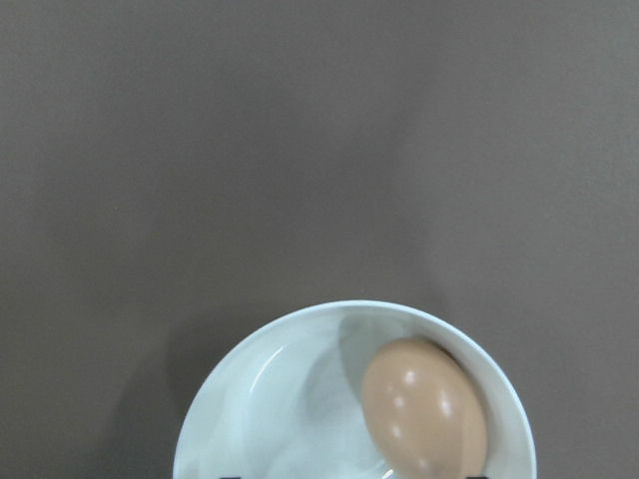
Seen from the camera, pixel (407, 370) lies at a depth of 6.5 inches.
Relative to the camera, pixel (211, 276) sits at a depth of 7.6 inches.
In camera coordinates, pixel (13, 112) has a depth of 7.4 inches.
From the lens, pixel (66, 444) is about 7.5 inches away.
